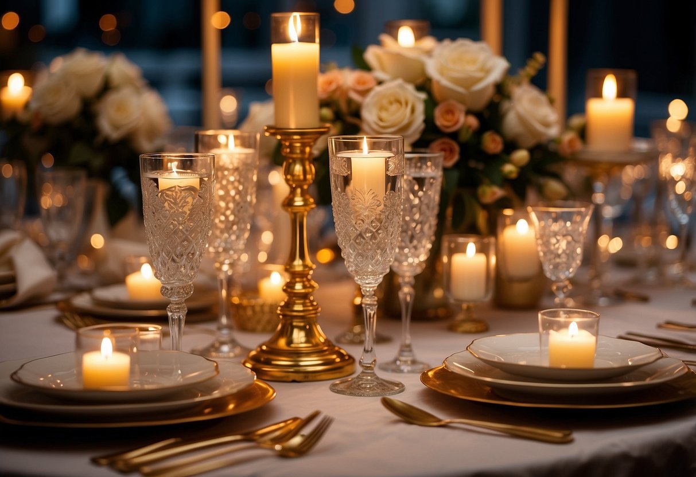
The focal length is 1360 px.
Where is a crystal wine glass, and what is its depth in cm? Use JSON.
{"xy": [366, 231], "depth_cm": 124.3}
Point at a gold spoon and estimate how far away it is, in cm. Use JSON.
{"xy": [498, 427], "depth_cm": 111.3}
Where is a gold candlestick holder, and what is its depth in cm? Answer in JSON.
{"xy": [299, 288], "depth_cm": 135.3}
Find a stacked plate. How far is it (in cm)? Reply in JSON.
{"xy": [133, 307], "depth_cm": 155.2}
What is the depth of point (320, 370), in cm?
130.5
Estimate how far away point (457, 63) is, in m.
1.56
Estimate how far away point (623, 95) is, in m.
1.76
